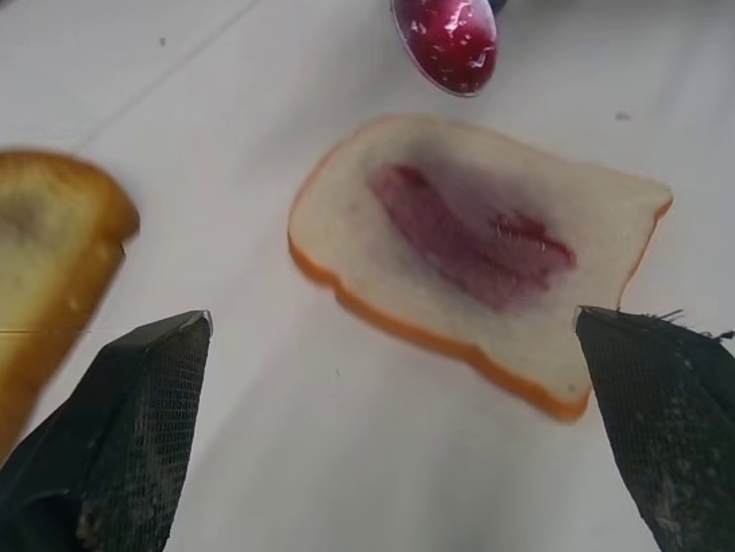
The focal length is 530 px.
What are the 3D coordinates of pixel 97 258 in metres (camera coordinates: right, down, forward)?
(-0.113, -0.007, 0.220)

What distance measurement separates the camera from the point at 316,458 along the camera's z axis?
180 millimetres

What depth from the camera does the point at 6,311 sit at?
20.3 cm

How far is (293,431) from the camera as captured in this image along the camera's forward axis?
18.6 cm

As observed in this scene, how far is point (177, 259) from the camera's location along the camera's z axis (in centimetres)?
23.0

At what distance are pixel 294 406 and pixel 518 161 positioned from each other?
0.458ft

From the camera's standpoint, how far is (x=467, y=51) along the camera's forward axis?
0.492ft

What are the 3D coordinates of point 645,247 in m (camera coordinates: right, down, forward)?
(0.105, -0.011, 0.206)

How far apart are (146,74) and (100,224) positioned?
0.122 meters

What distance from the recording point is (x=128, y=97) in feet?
0.960

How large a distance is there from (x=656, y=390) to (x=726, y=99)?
23.9cm

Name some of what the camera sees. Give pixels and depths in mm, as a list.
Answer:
- bread slice (592, 242): 208 mm

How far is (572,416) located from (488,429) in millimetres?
27

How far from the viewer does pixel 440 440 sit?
0.181 meters

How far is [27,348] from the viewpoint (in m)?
0.196

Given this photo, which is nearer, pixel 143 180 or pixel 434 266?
pixel 434 266

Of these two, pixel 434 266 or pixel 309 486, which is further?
pixel 434 266

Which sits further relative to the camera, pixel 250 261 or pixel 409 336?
pixel 250 261
